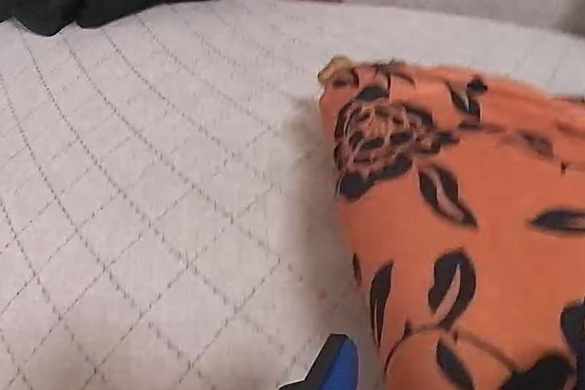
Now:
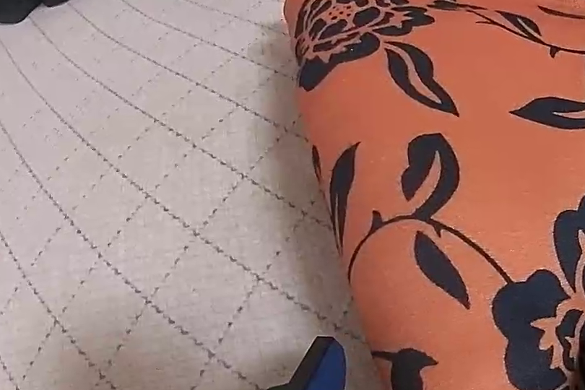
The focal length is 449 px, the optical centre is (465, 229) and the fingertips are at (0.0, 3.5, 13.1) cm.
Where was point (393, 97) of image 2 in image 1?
[423, 218]
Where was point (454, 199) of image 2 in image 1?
[470, 308]
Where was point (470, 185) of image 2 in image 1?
[485, 294]
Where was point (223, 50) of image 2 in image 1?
[257, 121]
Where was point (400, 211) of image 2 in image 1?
[426, 322]
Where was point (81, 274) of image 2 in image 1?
[122, 330]
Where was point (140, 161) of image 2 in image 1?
[179, 226]
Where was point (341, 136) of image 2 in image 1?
[379, 251]
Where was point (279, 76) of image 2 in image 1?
[311, 160]
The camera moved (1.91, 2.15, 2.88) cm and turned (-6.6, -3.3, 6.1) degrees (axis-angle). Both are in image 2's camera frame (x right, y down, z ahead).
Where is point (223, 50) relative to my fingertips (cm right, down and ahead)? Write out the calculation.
Same point in image 1: (257, 121)
Lens distortion: too large to triangulate
Estimated depth ≈ 22.1 cm
Right of the camera ≈ -14.2 cm
Down from the camera ≈ -10.5 cm
Offset = (right, down, depth) − fingertips = (-14.2, -10.5, 22.1) − (0.0, 3.5, 13.1) = (-14.2, -14.0, 9.0) cm
Would closing now pinch that exact spot? no
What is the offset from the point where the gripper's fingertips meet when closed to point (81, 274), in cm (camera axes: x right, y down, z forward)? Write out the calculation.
Same point in image 1: (122, 330)
Lens distortion: too large to triangulate
Estimated depth ≈ 12.4 cm
Right of the camera ≈ -14.7 cm
Down from the camera ≈ 1.7 cm
Offset = (right, down, depth) − fingertips = (-14.7, 1.7, 12.4) − (0.0, 3.5, 13.1) = (-14.7, -1.8, -0.7) cm
Would closing now pinch that exact spot? no
